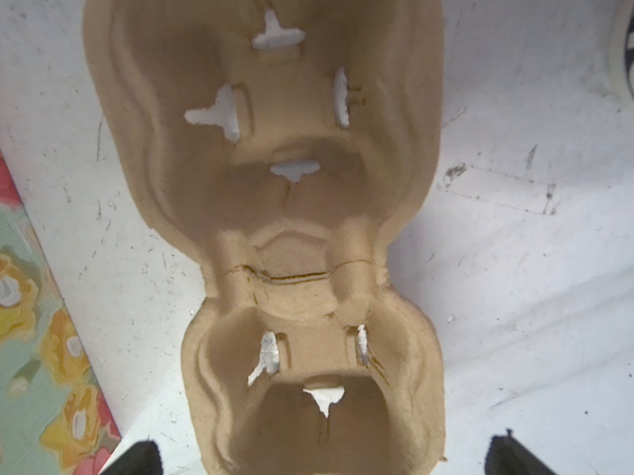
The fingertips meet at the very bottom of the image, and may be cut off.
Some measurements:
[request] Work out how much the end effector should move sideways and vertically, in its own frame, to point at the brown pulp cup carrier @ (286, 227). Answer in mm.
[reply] Move the gripper 11 mm to the left and 40 mm up.
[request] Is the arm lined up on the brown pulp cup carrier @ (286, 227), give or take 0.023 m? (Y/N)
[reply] N.
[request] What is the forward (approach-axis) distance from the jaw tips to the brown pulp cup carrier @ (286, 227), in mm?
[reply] Around 57 mm to go.
